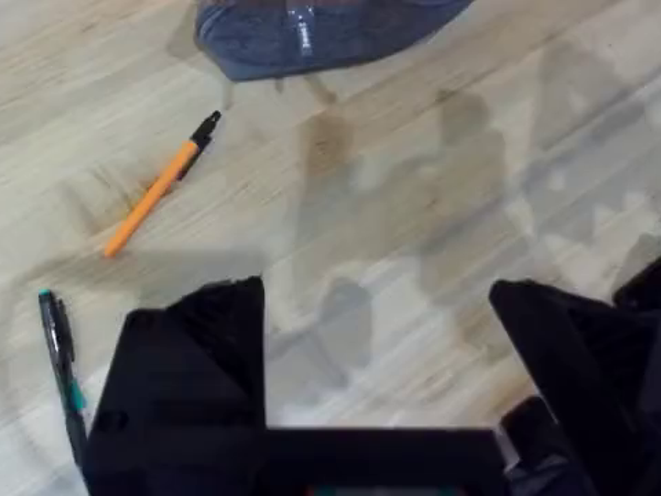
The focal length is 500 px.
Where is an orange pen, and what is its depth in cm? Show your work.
Position in the image: (160, 186)
Endpoints: (105, 253), (220, 116)
Size in pixels = sqrt((220 - 105)^2 + (253 - 116)^2) = 179 px
Actual size ≈ 14.4 cm
Distance from the camera = focal length * actual size / size in pixels = 500 * 14.4 / 179 = 40.2 cm
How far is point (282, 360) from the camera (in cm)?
41.1
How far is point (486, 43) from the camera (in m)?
0.48
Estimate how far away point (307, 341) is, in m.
0.42
